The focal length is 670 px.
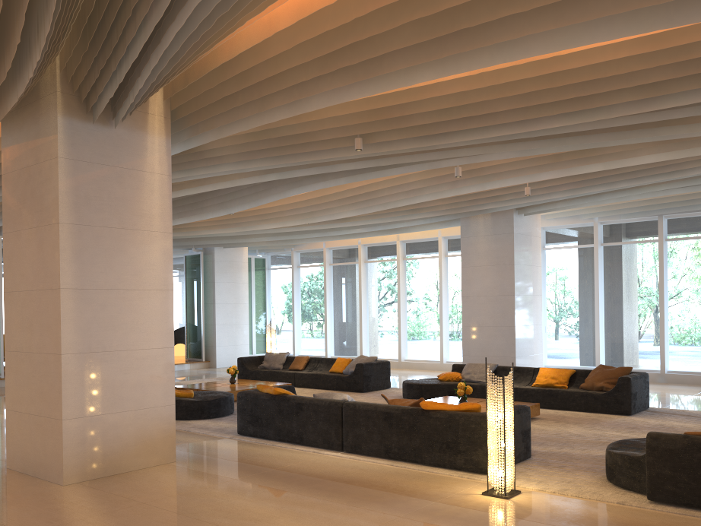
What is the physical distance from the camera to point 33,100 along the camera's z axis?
6.94m

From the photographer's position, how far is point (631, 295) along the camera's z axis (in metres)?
14.5

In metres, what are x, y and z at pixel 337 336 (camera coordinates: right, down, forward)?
(-0.37, 2.20, 20.10)

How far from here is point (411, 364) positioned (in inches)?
709

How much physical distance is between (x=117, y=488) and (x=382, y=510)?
2589mm

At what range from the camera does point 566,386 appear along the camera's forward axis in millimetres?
10592

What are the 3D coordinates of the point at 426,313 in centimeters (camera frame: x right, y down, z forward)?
(206, 136, 1802)

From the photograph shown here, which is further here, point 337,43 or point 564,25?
point 337,43

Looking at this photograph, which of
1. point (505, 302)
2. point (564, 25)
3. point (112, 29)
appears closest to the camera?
point (564, 25)

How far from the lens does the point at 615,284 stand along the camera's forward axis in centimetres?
1474

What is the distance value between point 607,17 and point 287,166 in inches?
216

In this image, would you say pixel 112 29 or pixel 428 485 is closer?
pixel 112 29

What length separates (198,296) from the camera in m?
19.9

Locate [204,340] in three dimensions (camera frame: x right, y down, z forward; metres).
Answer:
(-4.25, 2.27, 19.67)

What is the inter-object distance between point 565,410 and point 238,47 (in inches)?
285

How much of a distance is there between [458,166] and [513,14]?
15.5 ft

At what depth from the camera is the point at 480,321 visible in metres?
13.9

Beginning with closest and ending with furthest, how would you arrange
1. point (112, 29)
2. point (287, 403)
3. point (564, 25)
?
point (564, 25) → point (112, 29) → point (287, 403)

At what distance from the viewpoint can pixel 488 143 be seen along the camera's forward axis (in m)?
8.19

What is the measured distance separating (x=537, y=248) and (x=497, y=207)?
1784 millimetres

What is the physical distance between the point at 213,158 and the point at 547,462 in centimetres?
567

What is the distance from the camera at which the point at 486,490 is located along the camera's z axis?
18.9ft
